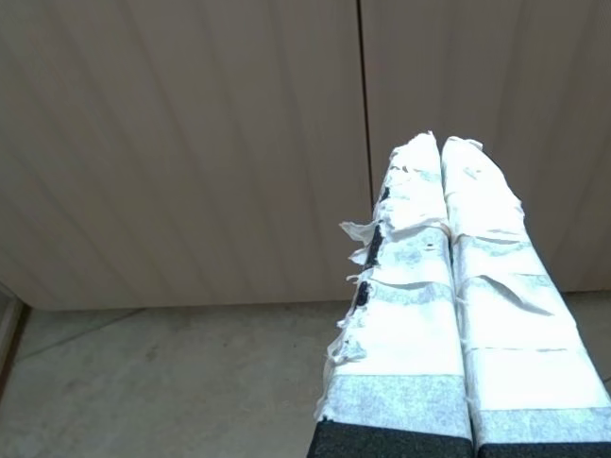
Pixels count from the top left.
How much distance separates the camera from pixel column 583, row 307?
76.7 cm
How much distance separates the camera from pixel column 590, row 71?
41.4 cm
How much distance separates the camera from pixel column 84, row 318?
85.5 cm
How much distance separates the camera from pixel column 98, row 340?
83.6 cm
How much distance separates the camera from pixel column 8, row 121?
49.8 cm
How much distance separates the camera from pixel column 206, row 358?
80.3 cm
